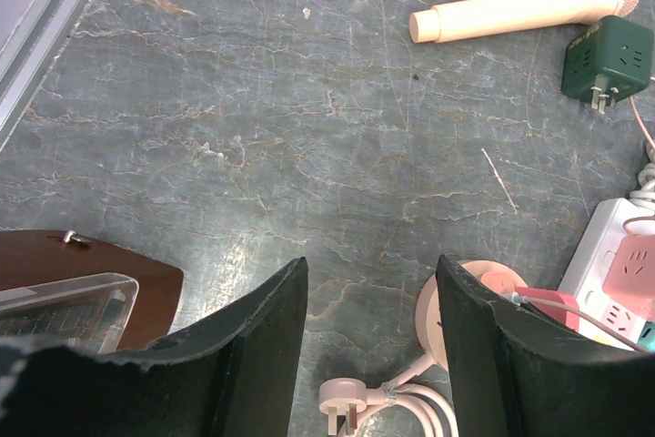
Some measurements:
1. Which border of the image, right or left, is farther from the green cube adapter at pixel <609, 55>?
a. left
b. right
a
2. Viewing this photo the right way up, on which side of the green cube adapter does the beige cylinder at pixel <469, 18> appear: right or left?
a. left
b. right
a
3. In a per-half count of items, which half's total, right or left, does the beige cylinder at pixel <469, 18> add to?
a. left
b. right
b
